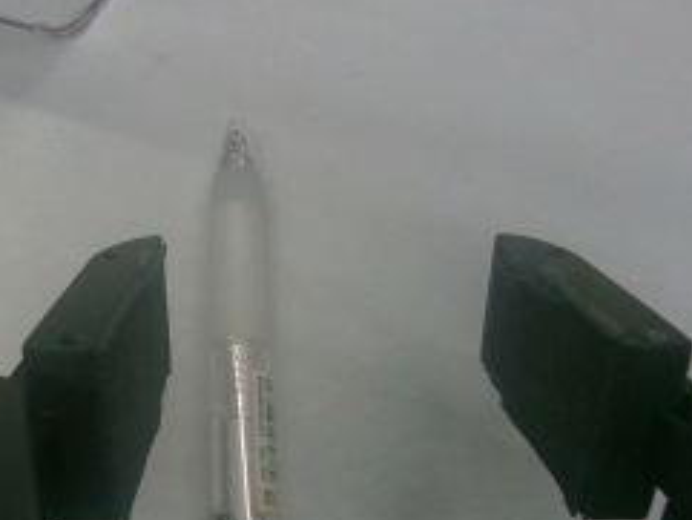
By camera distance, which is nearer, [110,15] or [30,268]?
[30,268]

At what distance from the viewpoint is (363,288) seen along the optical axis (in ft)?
0.432

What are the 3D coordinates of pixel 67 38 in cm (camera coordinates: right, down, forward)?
(-7.4, -5.9, 16.0)

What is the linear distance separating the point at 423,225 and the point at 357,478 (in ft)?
0.186

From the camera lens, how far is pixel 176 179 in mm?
142

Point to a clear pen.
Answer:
(242,317)

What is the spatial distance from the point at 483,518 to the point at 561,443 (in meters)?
0.036

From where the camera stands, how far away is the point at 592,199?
0.483 ft

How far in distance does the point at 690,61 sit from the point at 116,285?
157 millimetres

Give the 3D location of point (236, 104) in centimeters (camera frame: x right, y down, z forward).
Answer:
(-2.7, -3.8, 15.3)

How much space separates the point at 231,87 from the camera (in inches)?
6.14

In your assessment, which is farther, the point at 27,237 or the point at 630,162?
the point at 630,162

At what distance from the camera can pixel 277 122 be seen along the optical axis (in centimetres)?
15.2

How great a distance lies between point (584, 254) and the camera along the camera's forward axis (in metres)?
0.140

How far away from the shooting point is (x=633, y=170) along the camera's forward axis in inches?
5.98

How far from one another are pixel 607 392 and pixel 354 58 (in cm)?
11.4

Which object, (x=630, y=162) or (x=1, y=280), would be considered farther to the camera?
(x=630, y=162)

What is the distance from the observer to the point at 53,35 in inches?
6.31
